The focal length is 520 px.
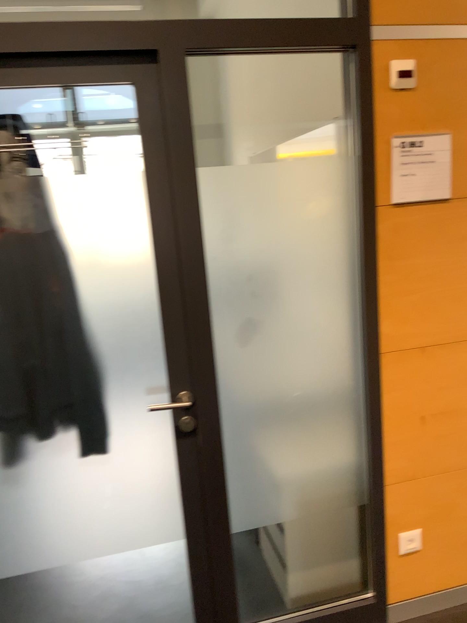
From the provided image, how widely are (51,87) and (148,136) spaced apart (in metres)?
0.29

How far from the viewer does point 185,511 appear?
1.72m

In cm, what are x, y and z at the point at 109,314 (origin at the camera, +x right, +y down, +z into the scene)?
(-38, 3, 158)

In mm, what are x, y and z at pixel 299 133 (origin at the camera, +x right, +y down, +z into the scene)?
(432, -1104, 3338)

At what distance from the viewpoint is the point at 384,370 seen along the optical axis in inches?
71.1

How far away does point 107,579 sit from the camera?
2354mm

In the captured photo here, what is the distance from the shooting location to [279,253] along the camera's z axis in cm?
166

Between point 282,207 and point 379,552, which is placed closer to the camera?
point 282,207

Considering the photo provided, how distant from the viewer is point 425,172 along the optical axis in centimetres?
171

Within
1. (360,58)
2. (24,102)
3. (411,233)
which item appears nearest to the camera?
(24,102)

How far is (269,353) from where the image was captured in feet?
5.62

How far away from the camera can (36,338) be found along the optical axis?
1.58 metres

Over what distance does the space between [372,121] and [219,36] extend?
1.79ft

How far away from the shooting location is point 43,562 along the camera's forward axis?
5.41 ft

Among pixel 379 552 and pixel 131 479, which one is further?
pixel 379 552

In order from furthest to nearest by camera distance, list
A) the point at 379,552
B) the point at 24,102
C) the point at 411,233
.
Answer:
the point at 379,552, the point at 411,233, the point at 24,102

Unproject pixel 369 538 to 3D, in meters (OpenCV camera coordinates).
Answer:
(0.52, 0.88, 1.94)

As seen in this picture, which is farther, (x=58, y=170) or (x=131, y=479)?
(x=131, y=479)

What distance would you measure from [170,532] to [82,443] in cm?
44

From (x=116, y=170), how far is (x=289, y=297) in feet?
2.19

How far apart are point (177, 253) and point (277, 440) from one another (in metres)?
0.74

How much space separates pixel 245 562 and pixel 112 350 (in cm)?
133

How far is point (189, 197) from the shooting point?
1.55 m
